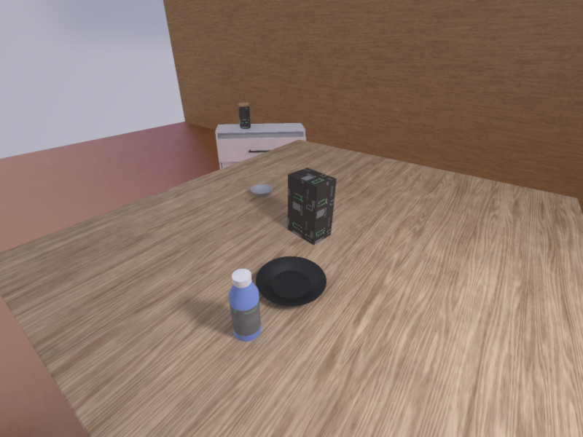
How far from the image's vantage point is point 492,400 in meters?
0.408

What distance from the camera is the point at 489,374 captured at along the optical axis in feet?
1.447

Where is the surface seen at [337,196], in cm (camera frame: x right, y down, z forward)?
(15.8, -7.7, 97.2)

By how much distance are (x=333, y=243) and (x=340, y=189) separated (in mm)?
338

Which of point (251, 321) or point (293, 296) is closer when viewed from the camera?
point (251, 321)

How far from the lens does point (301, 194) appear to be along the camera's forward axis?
690 mm

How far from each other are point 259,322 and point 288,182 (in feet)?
1.163

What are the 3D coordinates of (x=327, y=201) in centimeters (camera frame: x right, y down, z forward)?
(8.9, -4.2, 69.2)

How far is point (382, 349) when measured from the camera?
476 mm

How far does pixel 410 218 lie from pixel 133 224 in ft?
2.677

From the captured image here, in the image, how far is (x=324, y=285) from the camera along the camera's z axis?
57.9cm

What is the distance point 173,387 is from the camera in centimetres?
41.9

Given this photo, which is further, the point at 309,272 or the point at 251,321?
the point at 309,272

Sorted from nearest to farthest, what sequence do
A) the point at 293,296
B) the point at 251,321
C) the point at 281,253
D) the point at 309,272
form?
the point at 251,321 < the point at 293,296 < the point at 309,272 < the point at 281,253

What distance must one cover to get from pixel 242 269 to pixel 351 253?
34.1 cm

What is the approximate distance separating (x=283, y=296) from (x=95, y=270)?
43.8 cm

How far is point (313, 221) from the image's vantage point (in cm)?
69.2

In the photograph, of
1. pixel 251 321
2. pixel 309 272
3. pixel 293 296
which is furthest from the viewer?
pixel 309 272

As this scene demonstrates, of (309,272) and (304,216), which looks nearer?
(309,272)

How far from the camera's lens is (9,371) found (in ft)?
3.944

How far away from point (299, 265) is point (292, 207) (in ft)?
0.543

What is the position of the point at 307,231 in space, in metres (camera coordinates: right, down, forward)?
(0.042, 0.035, 0.724)

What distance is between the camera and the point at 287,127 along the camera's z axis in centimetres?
179.8
